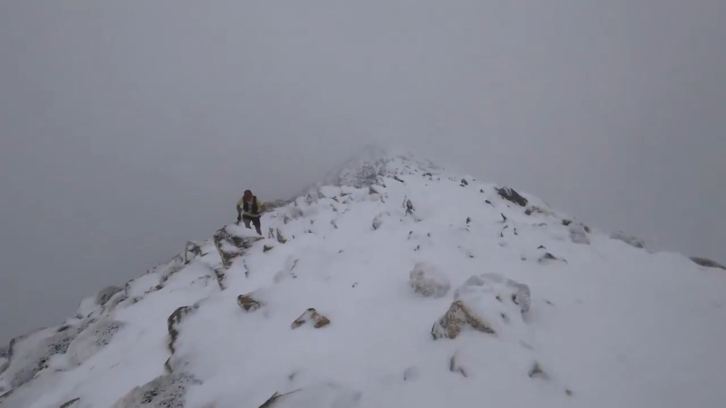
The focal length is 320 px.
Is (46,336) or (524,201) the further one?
(524,201)

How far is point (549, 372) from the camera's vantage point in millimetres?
4477

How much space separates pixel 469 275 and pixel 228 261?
7629mm

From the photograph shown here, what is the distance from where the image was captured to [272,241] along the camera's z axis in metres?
11.6

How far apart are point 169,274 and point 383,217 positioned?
354 inches

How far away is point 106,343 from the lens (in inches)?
320

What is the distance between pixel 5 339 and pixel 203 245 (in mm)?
89622

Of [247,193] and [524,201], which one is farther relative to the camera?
[524,201]

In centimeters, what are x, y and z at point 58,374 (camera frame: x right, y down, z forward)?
(-720, 403, 755)

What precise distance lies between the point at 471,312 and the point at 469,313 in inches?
2.0

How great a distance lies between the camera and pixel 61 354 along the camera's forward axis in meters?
8.85

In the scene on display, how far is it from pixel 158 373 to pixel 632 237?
49.4ft

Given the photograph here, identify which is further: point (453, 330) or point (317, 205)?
point (317, 205)

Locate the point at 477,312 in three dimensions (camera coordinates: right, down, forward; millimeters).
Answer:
(1908, 1807, 5328)

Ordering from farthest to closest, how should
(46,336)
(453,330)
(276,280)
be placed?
(46,336)
(276,280)
(453,330)

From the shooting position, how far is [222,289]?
9172 mm

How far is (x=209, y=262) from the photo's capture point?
39.5ft

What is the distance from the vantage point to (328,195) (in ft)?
65.3

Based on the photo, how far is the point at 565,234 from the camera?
34.2ft

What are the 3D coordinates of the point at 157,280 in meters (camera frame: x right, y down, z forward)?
(-8.58, 3.19, 13.31)

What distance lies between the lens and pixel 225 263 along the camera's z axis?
1057cm

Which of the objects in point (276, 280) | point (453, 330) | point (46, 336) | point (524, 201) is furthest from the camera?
point (524, 201)

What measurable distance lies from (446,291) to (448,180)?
53.5 ft
